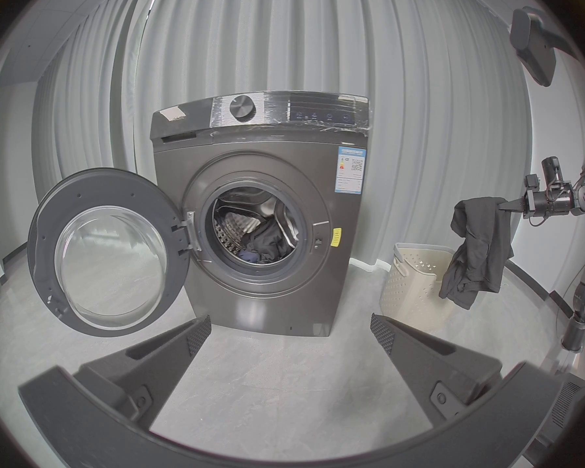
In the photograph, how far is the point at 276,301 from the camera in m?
0.57

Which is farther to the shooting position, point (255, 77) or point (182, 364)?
point (255, 77)

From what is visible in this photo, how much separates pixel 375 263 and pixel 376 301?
372 mm

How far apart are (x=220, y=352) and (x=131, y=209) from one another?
600 millimetres

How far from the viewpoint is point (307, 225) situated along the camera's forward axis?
1.506ft

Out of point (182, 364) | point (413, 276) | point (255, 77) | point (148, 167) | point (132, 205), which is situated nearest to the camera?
point (182, 364)

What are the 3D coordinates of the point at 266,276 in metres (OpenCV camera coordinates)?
(-0.082, 0.136, 0.532)

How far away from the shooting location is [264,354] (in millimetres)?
578

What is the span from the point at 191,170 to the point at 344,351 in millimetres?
841

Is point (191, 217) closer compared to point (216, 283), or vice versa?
point (191, 217)

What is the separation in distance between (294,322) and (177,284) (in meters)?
0.44

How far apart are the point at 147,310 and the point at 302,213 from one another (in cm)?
52.3

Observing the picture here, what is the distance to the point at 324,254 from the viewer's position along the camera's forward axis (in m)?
0.49

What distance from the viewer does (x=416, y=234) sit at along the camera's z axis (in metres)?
1.07

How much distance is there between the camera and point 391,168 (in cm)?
88.2

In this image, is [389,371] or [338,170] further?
[389,371]

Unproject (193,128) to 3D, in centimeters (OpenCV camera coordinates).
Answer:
(-24.6, -26.4, 34.4)

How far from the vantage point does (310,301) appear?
1.833 feet

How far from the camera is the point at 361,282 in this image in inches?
39.89

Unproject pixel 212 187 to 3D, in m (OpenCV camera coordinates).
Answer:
(-0.218, -0.127, 0.428)

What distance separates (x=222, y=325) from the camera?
66.1 cm

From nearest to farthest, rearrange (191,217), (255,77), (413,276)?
(191,217) → (413,276) → (255,77)

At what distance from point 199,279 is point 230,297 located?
13.3 centimetres
